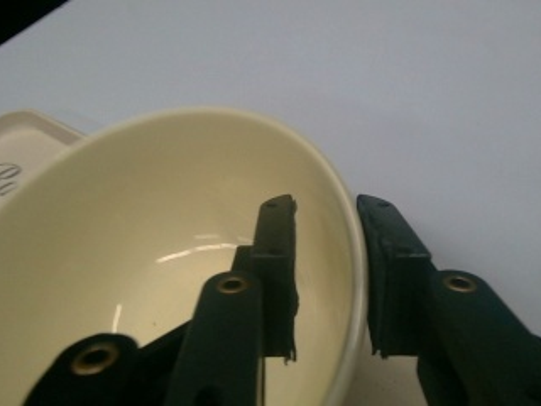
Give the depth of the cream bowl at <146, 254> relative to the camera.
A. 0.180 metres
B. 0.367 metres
A. 0.180 metres
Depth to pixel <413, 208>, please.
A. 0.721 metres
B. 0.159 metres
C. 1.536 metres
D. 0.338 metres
B. 0.159 metres
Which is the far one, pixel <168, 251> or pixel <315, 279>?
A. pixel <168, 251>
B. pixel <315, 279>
A. pixel <168, 251>
